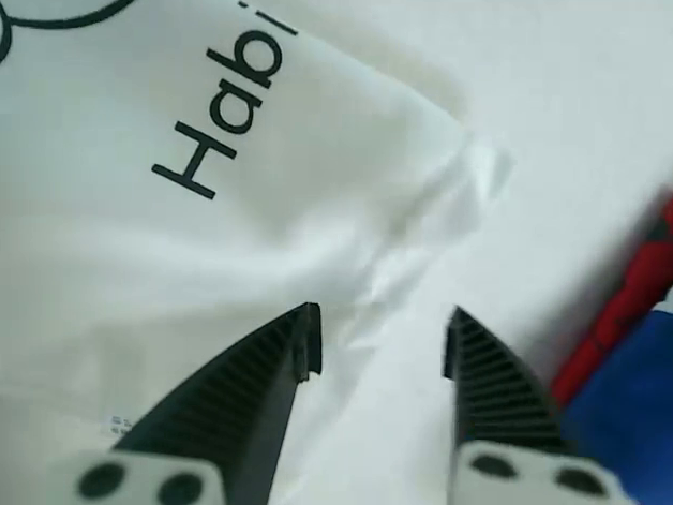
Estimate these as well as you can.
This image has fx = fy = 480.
1. From this vantage point, how far off is the white shirt at 209,262?
~0.169 meters
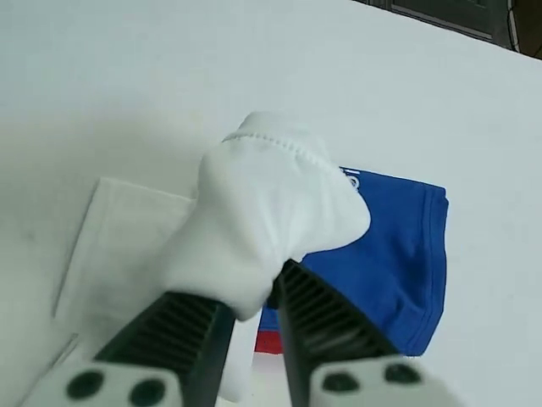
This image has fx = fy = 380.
2. From this vantage point, how far off is the blue shirt at 394,264?
~0.293 meters
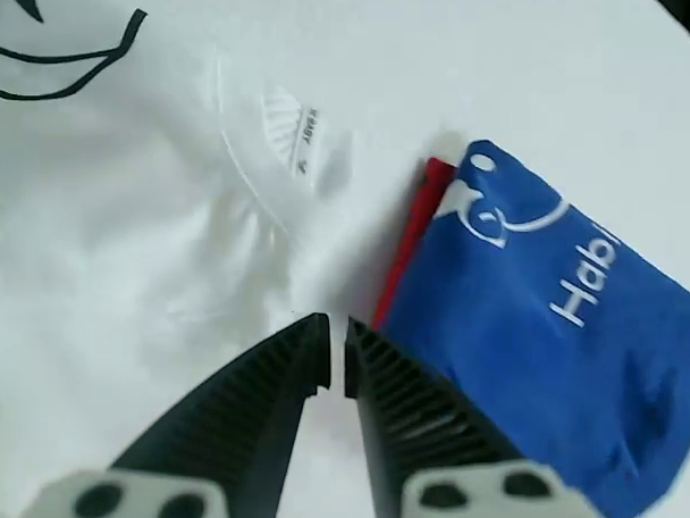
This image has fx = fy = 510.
3. From this vantage point, how far off is the red shirt at 412,241?
~0.260 meters
